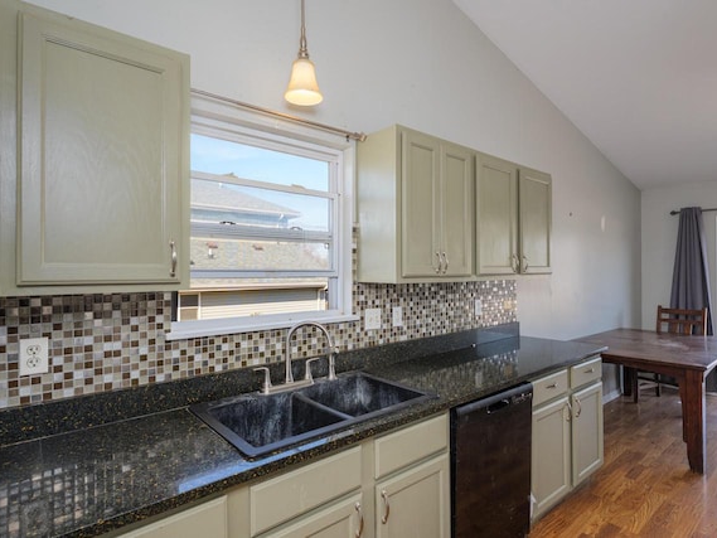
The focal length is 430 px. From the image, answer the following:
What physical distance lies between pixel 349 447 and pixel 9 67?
1.40 m

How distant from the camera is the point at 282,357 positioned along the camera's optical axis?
6.32 ft

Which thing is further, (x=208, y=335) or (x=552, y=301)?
(x=552, y=301)

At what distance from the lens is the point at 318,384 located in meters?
1.87

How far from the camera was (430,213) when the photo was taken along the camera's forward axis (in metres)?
2.07

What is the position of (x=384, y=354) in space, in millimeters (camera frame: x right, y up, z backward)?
(141, -458, -2277)

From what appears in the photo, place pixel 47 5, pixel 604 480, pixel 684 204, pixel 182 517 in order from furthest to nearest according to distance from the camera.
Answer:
pixel 684 204 → pixel 604 480 → pixel 47 5 → pixel 182 517

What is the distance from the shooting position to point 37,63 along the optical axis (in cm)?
109

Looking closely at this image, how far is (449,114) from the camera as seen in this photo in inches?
108

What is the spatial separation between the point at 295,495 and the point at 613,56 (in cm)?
333

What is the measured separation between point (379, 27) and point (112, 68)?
1.59m

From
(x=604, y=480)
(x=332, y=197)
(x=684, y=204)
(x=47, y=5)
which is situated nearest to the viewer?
(x=47, y=5)

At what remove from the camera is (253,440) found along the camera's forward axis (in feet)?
5.42

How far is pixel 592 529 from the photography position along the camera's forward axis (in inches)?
88.8

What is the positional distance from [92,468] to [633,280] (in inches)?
210

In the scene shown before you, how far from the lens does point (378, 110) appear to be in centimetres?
233

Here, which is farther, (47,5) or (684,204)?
(684,204)

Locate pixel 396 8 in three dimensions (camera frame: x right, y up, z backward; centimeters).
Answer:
(21, 149, -242)

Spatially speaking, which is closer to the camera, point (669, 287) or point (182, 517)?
point (182, 517)

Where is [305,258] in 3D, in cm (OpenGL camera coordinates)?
(-26, 5, -212)

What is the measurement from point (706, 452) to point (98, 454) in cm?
389

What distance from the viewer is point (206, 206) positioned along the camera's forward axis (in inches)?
70.5

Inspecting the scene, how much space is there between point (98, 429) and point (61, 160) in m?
0.86
